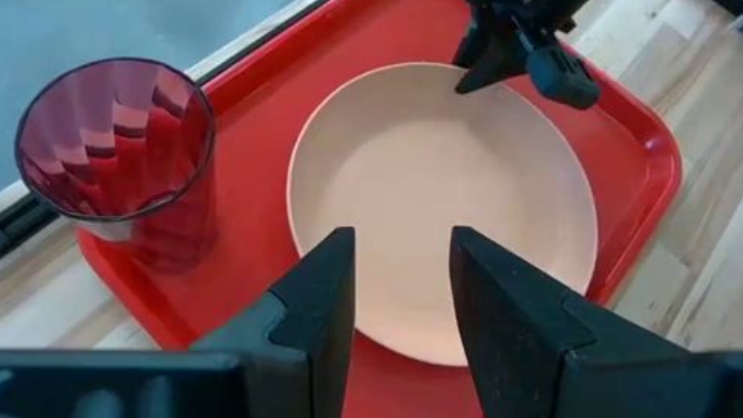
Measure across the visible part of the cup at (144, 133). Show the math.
True size ≈ 9.0 cm
Endpoints: (87, 229), (181, 74)
Apparent size = sqrt((181 - 87)^2 + (229 - 74)^2) = 181 px
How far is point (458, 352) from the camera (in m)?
0.349
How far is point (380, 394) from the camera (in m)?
0.352
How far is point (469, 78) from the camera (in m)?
0.433
